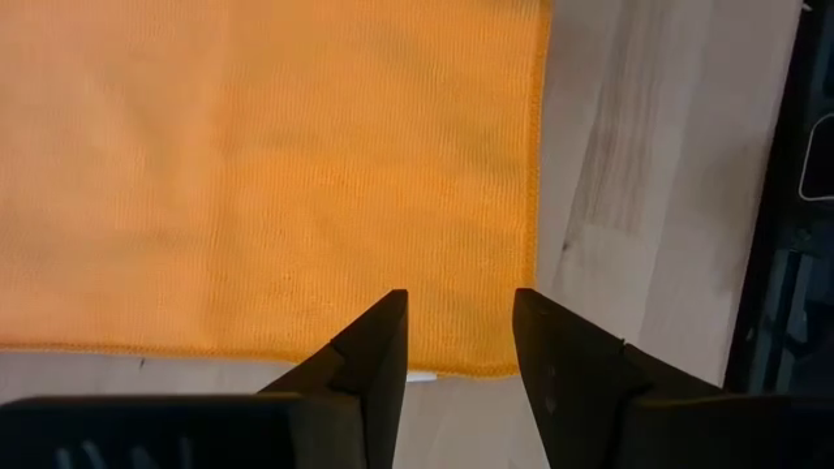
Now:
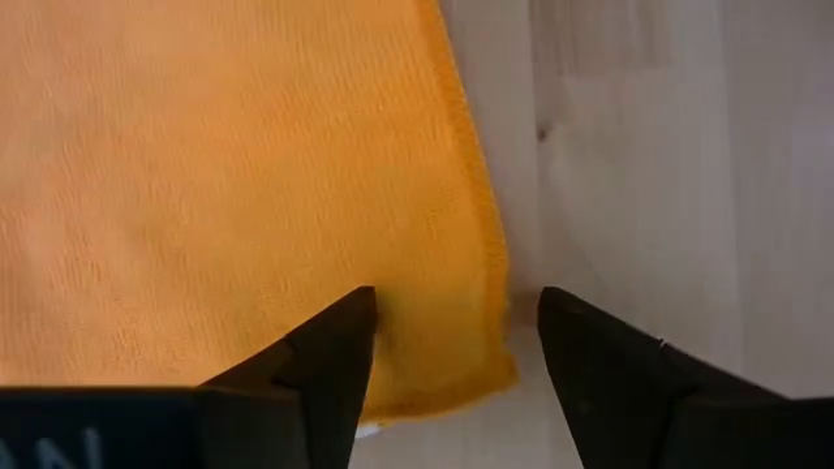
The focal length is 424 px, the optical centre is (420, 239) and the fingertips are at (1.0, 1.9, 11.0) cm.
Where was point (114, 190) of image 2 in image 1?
[314, 192]
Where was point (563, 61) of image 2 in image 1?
[586, 214]
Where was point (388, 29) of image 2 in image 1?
[510, 162]
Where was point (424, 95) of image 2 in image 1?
[518, 202]
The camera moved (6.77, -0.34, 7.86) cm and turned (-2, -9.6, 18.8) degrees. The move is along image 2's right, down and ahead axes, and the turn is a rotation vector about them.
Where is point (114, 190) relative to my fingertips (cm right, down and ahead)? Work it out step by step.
In image 1: (314, 192)
Lens distortion: small
Without the rotation = (314, 192) rotated by (2, 9.6, -18.8) degrees = (374, 203)
Shift in x = 374 − 114 = 260 px
Pixels from centre = 374 − 420 = -46 px
Depth = (focal length × move right − pixels from centre × move ahead) / shift = (424 × 6.77 − (-46) × 7.86) / 260 = (2870.48 − (-361.56)) / 260 = 3232.04 / 260 = 12.4 cm
Right of the camera ≈ -9.1 cm
Down from the camera ≈ -1.4 cm
From the fingertips = (right, down, depth) − fingertips = (-9.1, -1.4, 12.4) − (1.0, 1.9, 11.0) = (-10.1, -3.3, 1.4) cm
Between the fingers? no
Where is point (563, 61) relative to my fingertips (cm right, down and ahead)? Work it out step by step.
In image 1: (586, 214)
Lens distortion: small
Without the rotation = (586, 214) rotated by (2, 9.6, -18.8) degrees = (653, 128)
Shift in x = 653 − 563 = 90 px
Pixels from centre = 653 − 420 = 233 px
Depth = (focal length × move right − pixels from centre × move ahead) / shift = (424 × 6.77 − 233 × 7.86) / 90 = (2870.48 − 1831.38) / 90 = 1039.1 / 90 = 11.5 cm
Right of the camera = (x − centre x) × depth / focal length = (563 − 420) × 11.5 / 424 = 3.9 cm
Down from the camera = (y − centre y) × depth / focal length = (61 − 239) × 11.5 / 424 = -4.8 cm
From the fingertips = (right, down, depth) − fingertips = (3.9, -4.8, 11.5) − (1.0, 1.9, 11.0) = (2.9, -6.7, 0.5) cm
Between the fingers? no
